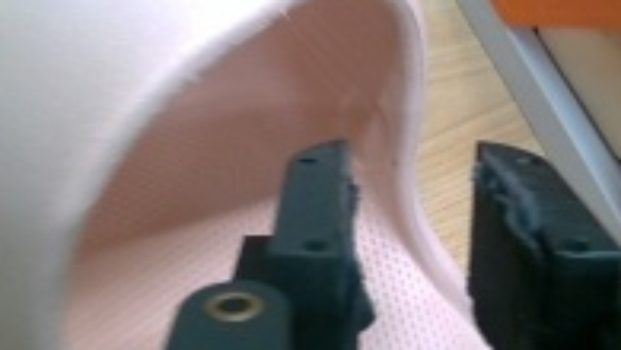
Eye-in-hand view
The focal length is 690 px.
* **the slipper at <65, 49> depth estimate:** 0.100 meters
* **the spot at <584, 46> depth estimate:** 0.192 meters
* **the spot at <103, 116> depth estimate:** 0.089 meters
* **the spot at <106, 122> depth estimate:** 0.089 meters
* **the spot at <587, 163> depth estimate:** 0.193 meters
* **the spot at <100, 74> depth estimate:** 0.097 meters
